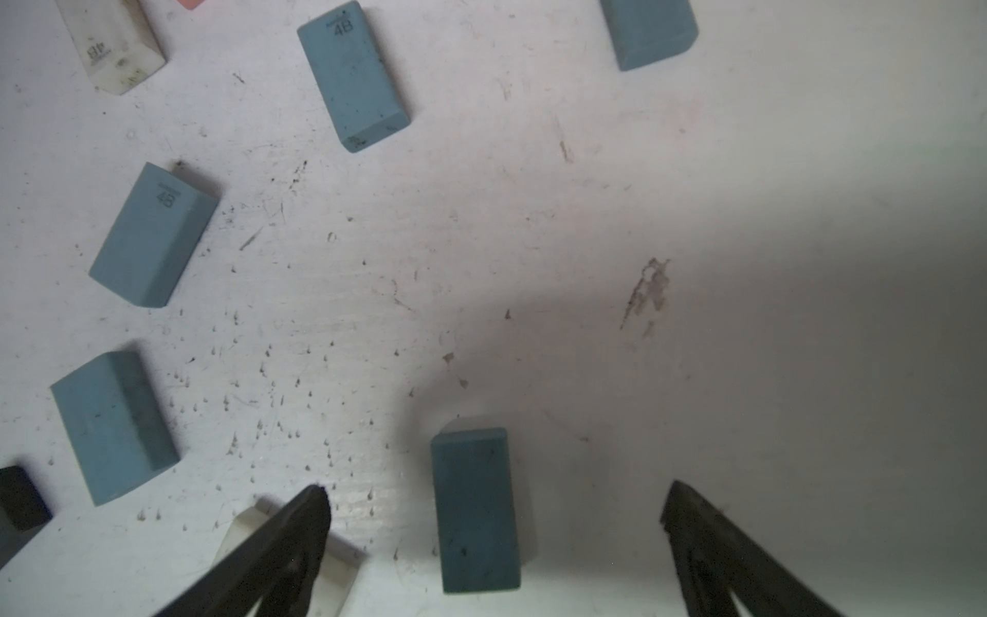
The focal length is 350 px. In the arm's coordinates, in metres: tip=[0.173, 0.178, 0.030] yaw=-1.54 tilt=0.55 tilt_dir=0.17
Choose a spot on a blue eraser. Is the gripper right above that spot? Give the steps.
Blue eraser: at (476, 513)
Where the gripper would land: (501, 481)
Gap right in the picture: about -0.008 m
Gap up in the picture: about -0.010 m
Picture right, in the arm's axes = (cos(yaw), sin(yaw)) = (cos(-1.54), sin(-1.54)) = (0.031, -1.000)
Picture up, in the arm's axes = (-sin(yaw), cos(yaw)) = (1.000, 0.031)
Move = gap right * picture right + gap up * picture up = -0.008 * (0.031, -1.000) + (-0.010) * (1.000, 0.031) = (-0.010, 0.008) m
New position = tip + move = (0.173, 0.178) + (-0.010, 0.008) = (0.163, 0.186) m
Length of the move = sqrt((-0.010)^2 + 0.008^2) = 0.013 m
Lined up (within 0.02 m)? 0.013 < 0.02, so yes
